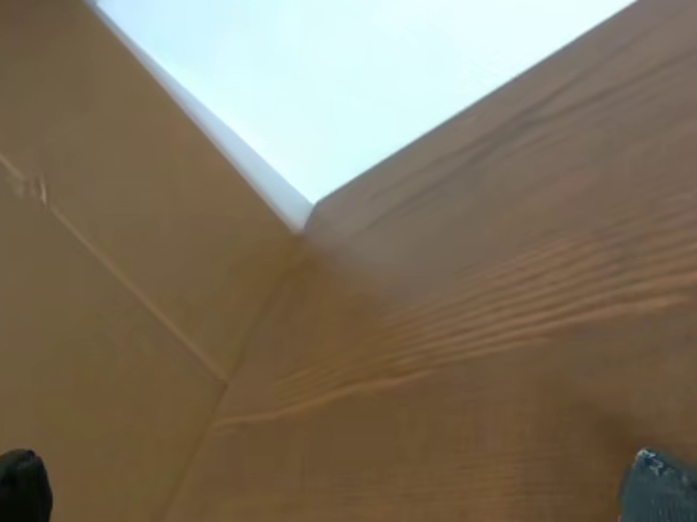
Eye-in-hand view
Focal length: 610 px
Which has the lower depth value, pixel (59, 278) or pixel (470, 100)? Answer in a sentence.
Pixel (59, 278) sits closer.

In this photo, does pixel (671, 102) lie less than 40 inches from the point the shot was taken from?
Yep

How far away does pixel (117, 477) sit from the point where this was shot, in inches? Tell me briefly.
20.6 inches or so.

